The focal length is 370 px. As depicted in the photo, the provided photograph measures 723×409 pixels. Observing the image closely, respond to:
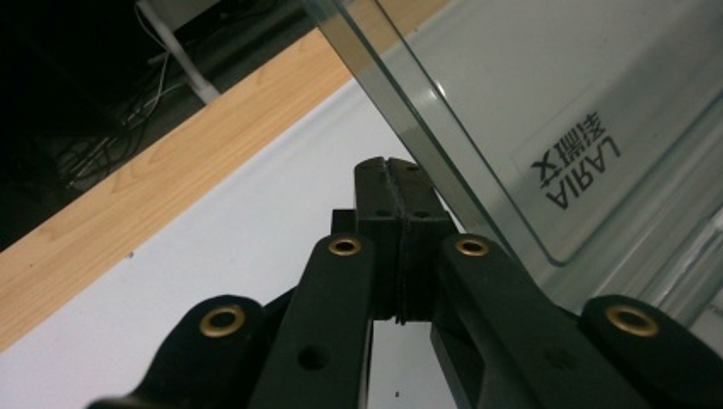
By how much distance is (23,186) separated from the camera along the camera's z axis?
1.144 metres

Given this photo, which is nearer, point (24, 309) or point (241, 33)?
point (24, 309)

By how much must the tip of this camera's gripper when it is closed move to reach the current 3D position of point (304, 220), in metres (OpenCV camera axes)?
(-0.036, 0.005, 0.057)

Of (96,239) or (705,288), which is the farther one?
(96,239)

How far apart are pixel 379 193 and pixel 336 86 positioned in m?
0.169

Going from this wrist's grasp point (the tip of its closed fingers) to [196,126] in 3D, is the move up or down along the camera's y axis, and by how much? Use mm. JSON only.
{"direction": "up", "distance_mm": 57}

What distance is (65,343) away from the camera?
16.3 cm

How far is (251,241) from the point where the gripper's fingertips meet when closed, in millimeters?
85

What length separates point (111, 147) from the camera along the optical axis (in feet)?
4.689

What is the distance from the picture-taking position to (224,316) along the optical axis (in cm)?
6.2

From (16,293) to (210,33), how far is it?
1.843 metres

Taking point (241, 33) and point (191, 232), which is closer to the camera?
point (191, 232)

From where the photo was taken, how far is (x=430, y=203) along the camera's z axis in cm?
9.2

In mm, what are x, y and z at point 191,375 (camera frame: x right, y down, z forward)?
(-23, 23, 50)

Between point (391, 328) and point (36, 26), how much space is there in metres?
1.730

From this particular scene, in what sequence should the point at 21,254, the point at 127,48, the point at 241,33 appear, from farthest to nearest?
the point at 241,33 > the point at 127,48 > the point at 21,254

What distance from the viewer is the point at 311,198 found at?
0.572 ft

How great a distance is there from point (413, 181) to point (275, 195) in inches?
3.80

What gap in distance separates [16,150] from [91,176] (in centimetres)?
29.1

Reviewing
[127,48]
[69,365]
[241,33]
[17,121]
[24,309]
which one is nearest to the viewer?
[69,365]

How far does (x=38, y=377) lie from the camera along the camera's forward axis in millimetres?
157

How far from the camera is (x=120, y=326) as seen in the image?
0.529ft

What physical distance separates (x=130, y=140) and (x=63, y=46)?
1.288 feet

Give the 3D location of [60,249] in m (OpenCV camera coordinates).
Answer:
(-0.183, 0.027, 0.223)

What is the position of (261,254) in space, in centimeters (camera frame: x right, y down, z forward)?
(-4.4, 2.2, 16.4)

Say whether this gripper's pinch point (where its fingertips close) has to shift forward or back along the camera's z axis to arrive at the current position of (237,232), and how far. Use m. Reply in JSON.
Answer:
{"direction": "forward", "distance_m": 0.063}

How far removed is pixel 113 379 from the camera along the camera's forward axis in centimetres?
14.8
